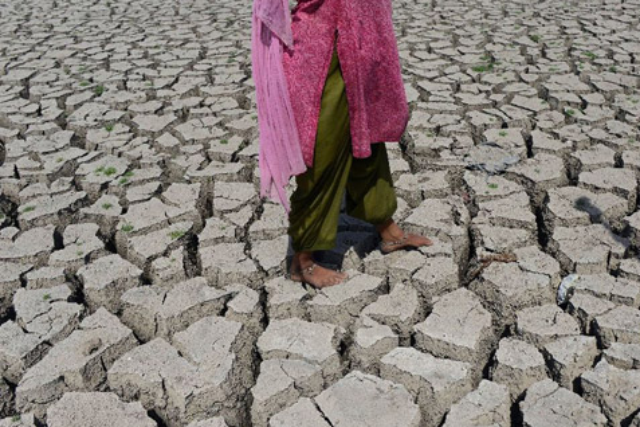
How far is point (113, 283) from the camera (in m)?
2.50
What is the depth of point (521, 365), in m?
2.05
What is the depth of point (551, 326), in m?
2.23
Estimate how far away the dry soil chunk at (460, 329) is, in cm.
220.9
